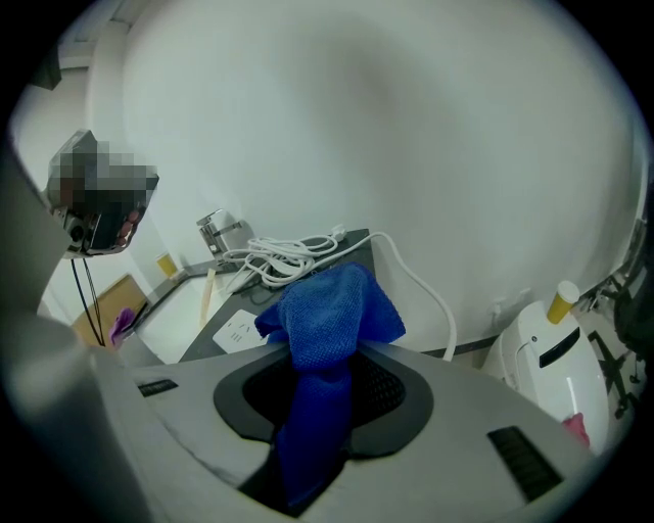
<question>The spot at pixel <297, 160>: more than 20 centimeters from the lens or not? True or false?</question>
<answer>True.</answer>
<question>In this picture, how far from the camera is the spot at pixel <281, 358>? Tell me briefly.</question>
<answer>The depth is 7.0 centimeters.</answer>
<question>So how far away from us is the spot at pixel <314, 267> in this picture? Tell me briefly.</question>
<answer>That's 32.4 centimeters.</answer>
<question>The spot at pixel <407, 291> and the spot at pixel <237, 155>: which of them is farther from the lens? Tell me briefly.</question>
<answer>The spot at pixel <407, 291> is further.</answer>
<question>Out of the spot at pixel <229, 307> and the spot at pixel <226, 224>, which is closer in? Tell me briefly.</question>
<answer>The spot at pixel <229, 307>, I think.</answer>
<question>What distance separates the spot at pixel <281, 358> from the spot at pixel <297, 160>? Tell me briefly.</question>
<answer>Best guess: 48.4 centimeters.</answer>
